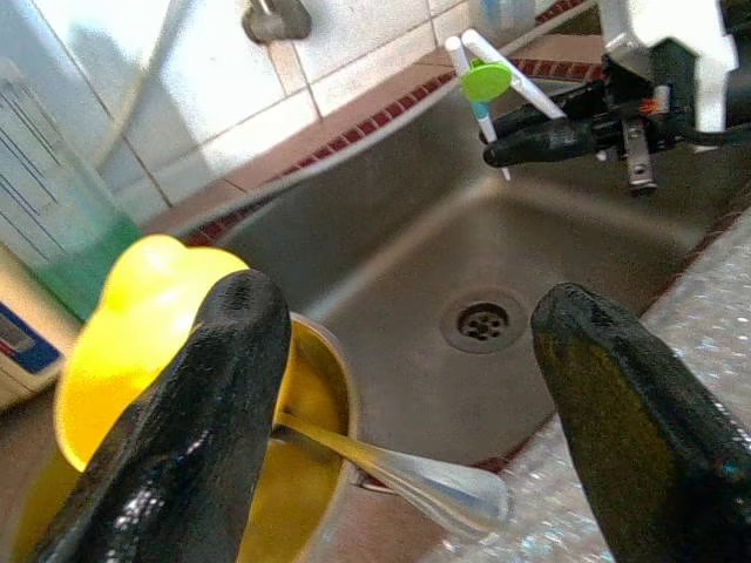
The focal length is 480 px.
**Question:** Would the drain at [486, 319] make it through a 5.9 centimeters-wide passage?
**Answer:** No.

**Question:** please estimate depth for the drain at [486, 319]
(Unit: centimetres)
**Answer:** 48.1 centimeters.

